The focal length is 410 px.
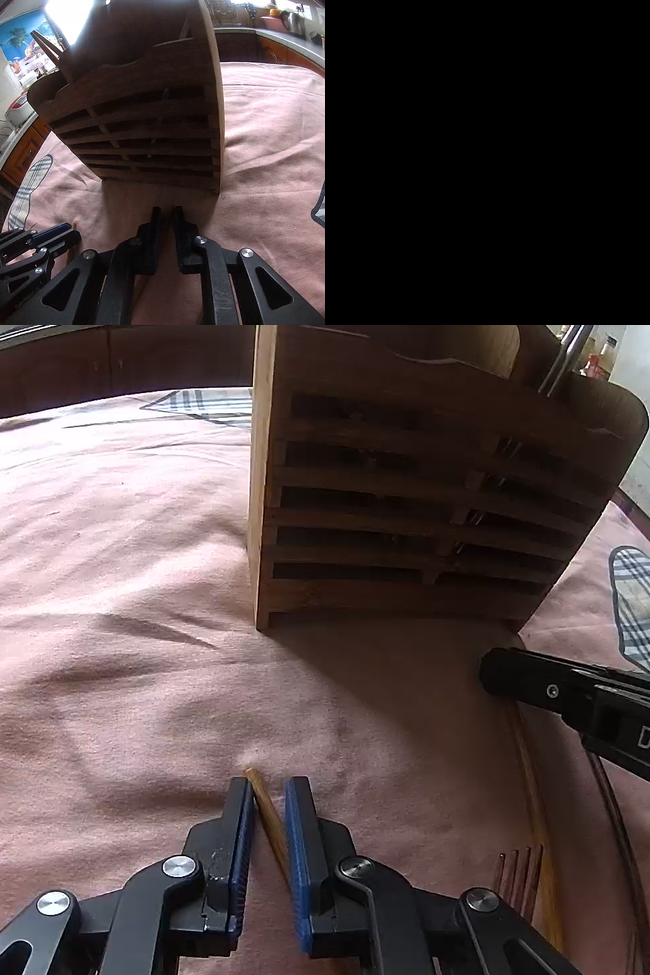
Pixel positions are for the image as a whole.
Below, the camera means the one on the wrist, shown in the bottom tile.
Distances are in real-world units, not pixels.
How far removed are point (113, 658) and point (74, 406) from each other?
0.34 metres

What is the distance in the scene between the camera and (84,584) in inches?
6.20

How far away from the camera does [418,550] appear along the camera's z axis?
150 mm

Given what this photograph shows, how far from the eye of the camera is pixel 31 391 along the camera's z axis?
2.422 ft

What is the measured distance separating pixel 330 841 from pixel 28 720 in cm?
10.8

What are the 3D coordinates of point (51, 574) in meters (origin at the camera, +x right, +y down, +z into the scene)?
(-0.124, -0.038, 0.158)

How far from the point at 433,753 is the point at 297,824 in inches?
2.63

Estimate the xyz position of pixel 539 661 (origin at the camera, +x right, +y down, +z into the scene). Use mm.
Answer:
(81, 3, 140)

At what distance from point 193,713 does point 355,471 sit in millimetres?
95

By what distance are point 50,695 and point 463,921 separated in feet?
0.47

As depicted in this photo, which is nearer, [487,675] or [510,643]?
[487,675]

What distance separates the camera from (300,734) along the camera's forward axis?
137 mm

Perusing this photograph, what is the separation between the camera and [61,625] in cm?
14.1

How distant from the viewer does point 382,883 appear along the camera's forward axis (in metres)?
0.07

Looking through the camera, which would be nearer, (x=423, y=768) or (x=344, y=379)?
(x=344, y=379)

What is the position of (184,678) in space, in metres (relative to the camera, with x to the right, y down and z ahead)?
(-0.050, 0.010, 0.140)

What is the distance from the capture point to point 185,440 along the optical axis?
0.858 ft

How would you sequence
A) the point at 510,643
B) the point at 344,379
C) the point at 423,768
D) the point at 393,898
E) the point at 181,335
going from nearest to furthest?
the point at 393,898 < the point at 344,379 < the point at 423,768 < the point at 510,643 < the point at 181,335

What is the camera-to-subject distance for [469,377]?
0.313ft

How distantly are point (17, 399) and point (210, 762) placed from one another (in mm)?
1238

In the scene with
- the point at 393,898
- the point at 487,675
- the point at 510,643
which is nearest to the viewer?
the point at 393,898

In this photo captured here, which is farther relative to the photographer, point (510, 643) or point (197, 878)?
point (510, 643)

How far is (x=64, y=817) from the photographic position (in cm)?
9.8
